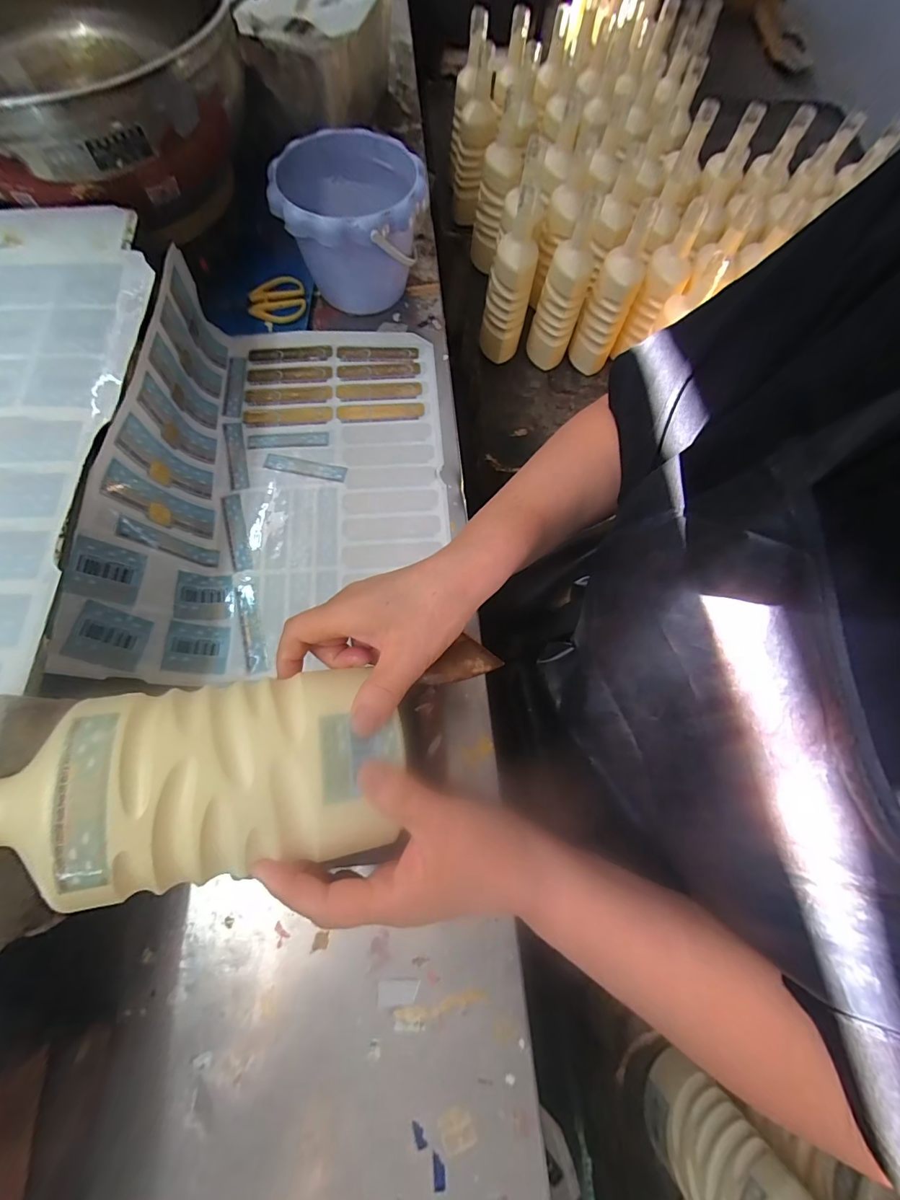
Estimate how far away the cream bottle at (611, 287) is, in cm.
75.0
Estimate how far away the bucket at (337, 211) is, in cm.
47.9
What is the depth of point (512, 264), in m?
0.708
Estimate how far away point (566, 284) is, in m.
0.714
